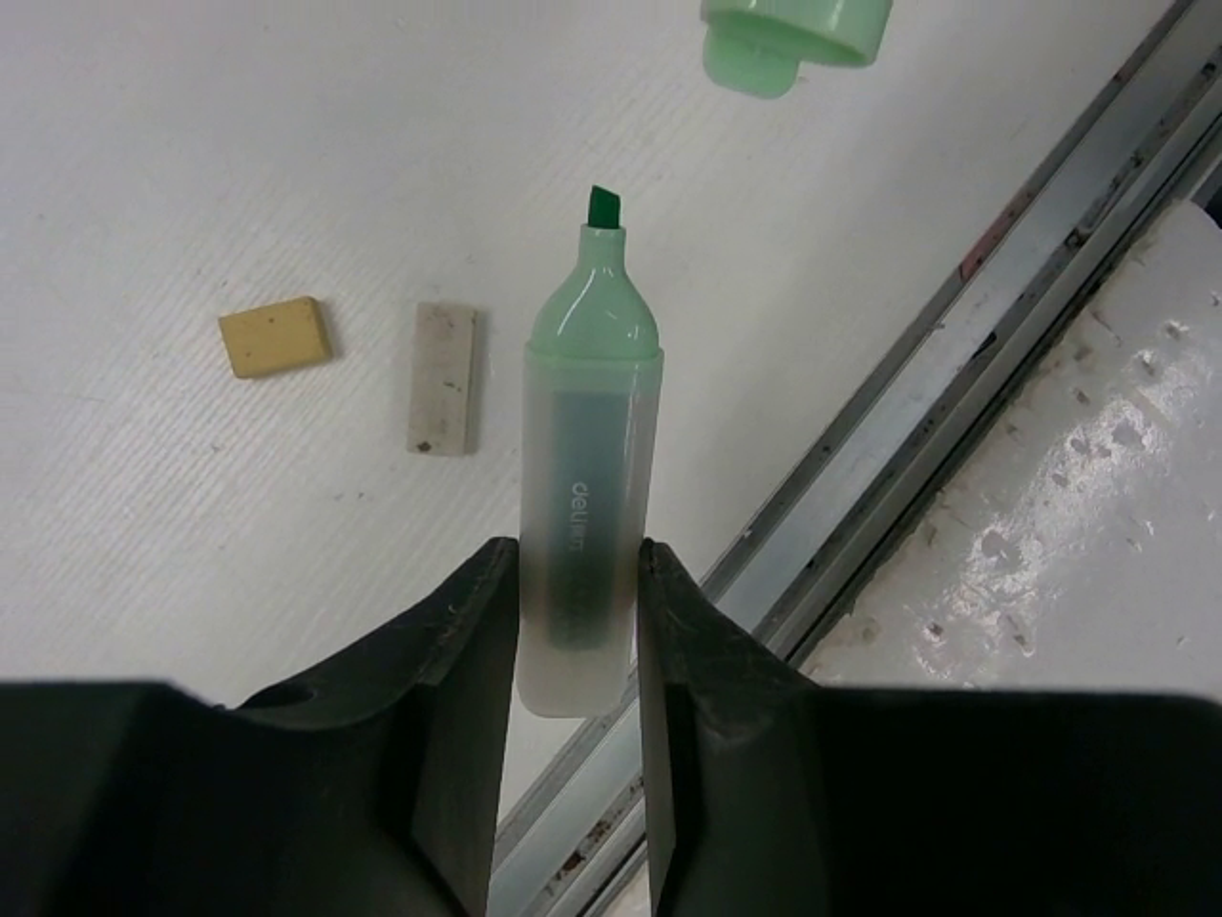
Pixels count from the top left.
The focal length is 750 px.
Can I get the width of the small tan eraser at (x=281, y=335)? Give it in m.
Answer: 0.022
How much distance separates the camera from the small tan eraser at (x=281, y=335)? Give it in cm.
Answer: 25.8
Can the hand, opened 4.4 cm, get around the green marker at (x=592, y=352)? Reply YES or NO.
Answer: YES
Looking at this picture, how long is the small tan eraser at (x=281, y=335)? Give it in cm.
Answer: 3.4
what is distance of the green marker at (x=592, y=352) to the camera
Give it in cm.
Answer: 12.1
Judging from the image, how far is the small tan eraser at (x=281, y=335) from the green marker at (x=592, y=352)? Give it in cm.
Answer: 17.7
